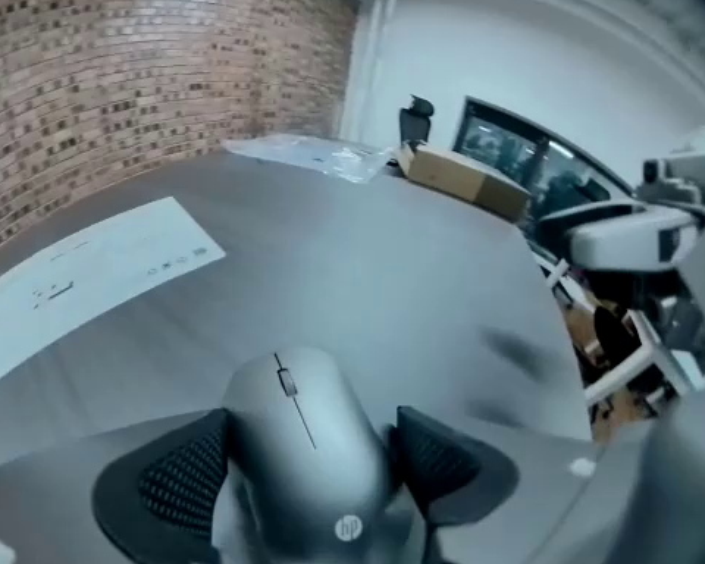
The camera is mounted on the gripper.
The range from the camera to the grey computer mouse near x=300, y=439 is 65 millimeters.
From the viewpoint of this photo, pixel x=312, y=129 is 2280 millimeters away.
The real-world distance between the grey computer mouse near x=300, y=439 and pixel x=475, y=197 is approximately 608 millimeters.
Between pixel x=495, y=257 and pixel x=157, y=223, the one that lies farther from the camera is pixel x=495, y=257.
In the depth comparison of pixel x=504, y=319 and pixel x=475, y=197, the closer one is pixel x=504, y=319.
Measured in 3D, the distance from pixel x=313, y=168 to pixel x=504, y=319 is 445 millimeters.
